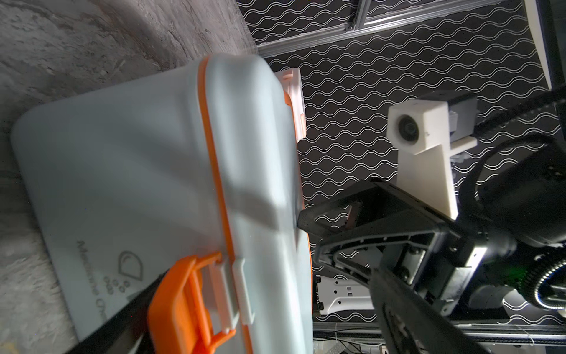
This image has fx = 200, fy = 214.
**How far off is the embossed logo at column 132, row 269 from the ribbed orange latch at column 184, row 294?
(A) 4.4 centimetres
(B) 6.4 centimetres
(C) 9.2 centimetres
(D) 3.0 centimetres**
B

**Please work out how wide the embossed logo at column 132, row 269 is. Answer in cm.**
1.6 centimetres.

